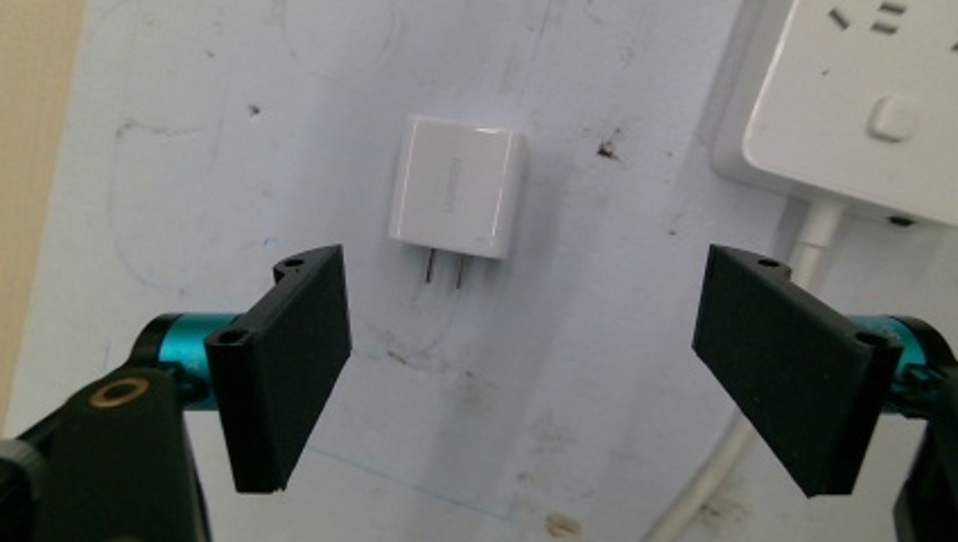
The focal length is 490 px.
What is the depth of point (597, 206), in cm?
20.2
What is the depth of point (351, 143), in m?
0.21
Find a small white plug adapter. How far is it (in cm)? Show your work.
Position in the image: (457, 188)
Edge pixels: (447, 249), (467, 122)
Size in pixels = sqrt((467 - 447)^2 + (249 - 122)^2) = 129 px
Physical size: about 5.0 cm
Distance = focal length * physical size / size in pixels = 490 * 5.0 / 129 = 19.0 cm
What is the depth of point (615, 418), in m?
0.21
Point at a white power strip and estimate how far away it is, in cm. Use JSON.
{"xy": [864, 95], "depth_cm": 16.0}
